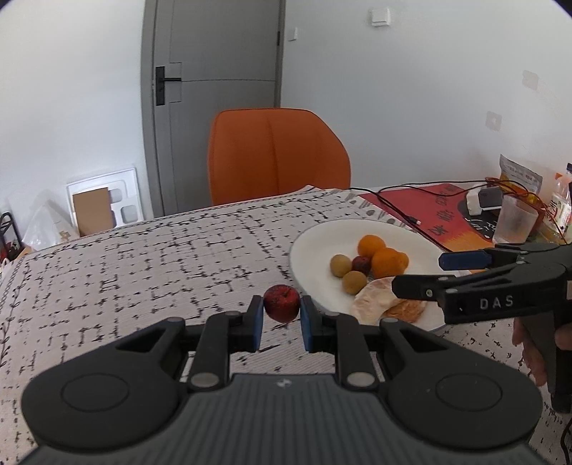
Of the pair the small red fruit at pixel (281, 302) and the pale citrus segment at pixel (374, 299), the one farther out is the pale citrus segment.
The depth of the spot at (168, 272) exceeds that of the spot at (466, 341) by 7.5 centimeters.
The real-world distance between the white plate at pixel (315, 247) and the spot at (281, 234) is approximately 8.0 centimeters.
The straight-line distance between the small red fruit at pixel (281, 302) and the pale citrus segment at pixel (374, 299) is 14.4 centimeters.
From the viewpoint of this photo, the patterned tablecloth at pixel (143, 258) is 31.8 centimeters away.
